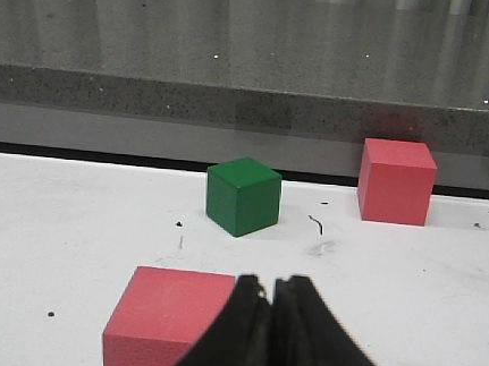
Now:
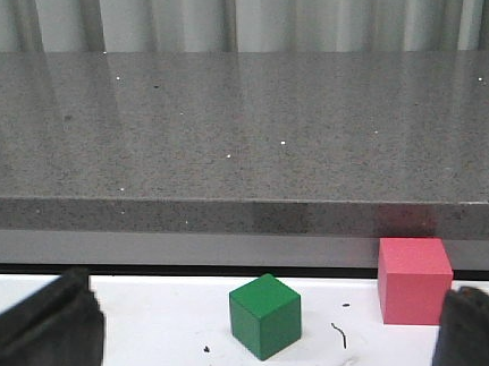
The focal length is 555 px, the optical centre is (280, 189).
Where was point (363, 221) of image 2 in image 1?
[350, 121]
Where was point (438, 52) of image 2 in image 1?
[430, 13]
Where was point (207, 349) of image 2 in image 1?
[179, 224]
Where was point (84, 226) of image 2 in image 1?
[59, 101]
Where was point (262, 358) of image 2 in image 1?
[236, 235]
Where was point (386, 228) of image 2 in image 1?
[372, 130]
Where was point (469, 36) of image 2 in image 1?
[460, 6]
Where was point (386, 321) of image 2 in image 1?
[364, 217]
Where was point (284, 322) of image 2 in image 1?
[262, 200]
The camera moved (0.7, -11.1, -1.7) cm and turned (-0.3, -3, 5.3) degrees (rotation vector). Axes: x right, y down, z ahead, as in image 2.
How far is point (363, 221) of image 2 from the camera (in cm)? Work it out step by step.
Same point in image 1: (350, 121)
Lens distortion: small
Without the rotation = (350, 121) rotated by (0.3, 3, -5.3) degrees = (373, 110)
Disparity in y = 110 − 221 = -111 px
Pixels from centre = 110 − 189 = -79 px
Depth = (focal length × move down − pixels from centre × move ahead) ÷ disparity = (555 × (-11.1) − (-79) × (-1.7)) ÷ (-111) = (-6160.5 − 134.3) ÷ (-111) = -6294.8 ÷ (-111) = 56.7 cm
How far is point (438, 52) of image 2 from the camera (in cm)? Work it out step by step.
Same point in image 1: (430, 13)
Lens distortion: small
Without the rotation = (430, 13) rotated by (0.3, 3, -5.3) degrees = (444, -8)
Disparity in y = -8 − 52 = -60 px
Pixels from centre = -8 − 189 = -197 px
Depth = (focal length × move down − pixels from centre × move ahead) ÷ disparity = (555 × (-11.1) − (-197) × (-1.7)) ÷ (-60) = (-6160.5 − 334.9) ÷ (-60) = -6495.4 ÷ (-60) = 108.3 cm
